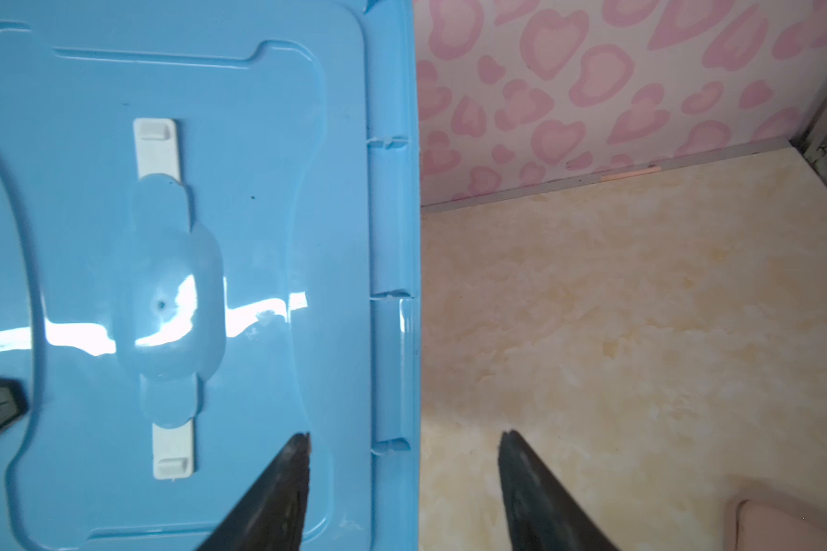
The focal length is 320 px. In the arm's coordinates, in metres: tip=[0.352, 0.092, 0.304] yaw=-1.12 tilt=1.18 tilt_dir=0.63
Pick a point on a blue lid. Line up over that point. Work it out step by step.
Blue lid: at (185, 265)
Where the gripper would land: (517, 509)
Gap right in the picture ≈ -0.084 m
Gap up in the picture ≈ 0.066 m
Picture right, in the arm's axes = (cos(yaw), sin(yaw)) = (cos(-1.12), sin(-1.12)) = (0.436, -0.900)
Picture up, in the arm's axes = (-sin(yaw), cos(yaw)) = (0.900, 0.436)
Move = gap right · picture right + gap up · picture up = -0.084 · (0.436, -0.900) + 0.066 · (0.900, 0.436) = (0.023, 0.104) m
Target = tip + move = (0.352, 0.092) + (0.023, 0.104) = (0.375, 0.196) m
Distance to move = √(0.023² + 0.104²) = 0.107 m
Lined up to begin with (within 0.02 m)? 0.107 ≥ 0.02, so no
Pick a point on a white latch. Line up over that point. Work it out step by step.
White latch: at (154, 131)
Where the gripper would land: (517, 509)
Gap right in the picture ≈ -0.077 m
Gap up in the picture ≈ 0.102 m
Picture right, in the arm's axes = (cos(yaw), sin(yaw)) = (cos(-1.12), sin(-1.12)) = (0.436, -0.900)
Picture up, in the arm's axes = (-sin(yaw), cos(yaw)) = (0.900, 0.436)
Move = gap right · picture right + gap up · picture up = -0.077 · (0.436, -0.900) + 0.102 · (0.900, 0.436) = (0.058, 0.114) m
Target = tip + move = (0.352, 0.092) + (0.058, 0.114) = (0.410, 0.206) m
Distance to move = √(0.058² + 0.114²) = 0.128 m
Lined up to begin with (within 0.02 m)? 0.128 ≥ 0.02, so no
